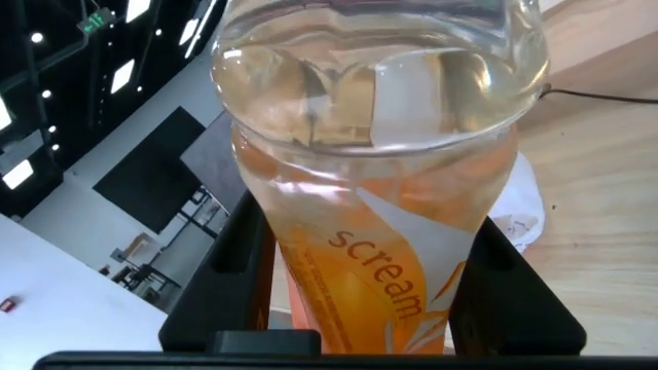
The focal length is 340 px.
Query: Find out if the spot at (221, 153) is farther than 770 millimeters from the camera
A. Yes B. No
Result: A
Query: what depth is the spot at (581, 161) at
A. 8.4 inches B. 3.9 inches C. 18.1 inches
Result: C
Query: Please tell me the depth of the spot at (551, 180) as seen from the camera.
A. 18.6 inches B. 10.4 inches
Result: A
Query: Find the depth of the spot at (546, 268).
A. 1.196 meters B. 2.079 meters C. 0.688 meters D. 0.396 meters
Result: D
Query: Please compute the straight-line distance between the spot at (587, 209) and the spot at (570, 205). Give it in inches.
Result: 0.9 inches
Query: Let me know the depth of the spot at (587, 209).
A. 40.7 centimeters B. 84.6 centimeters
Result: A
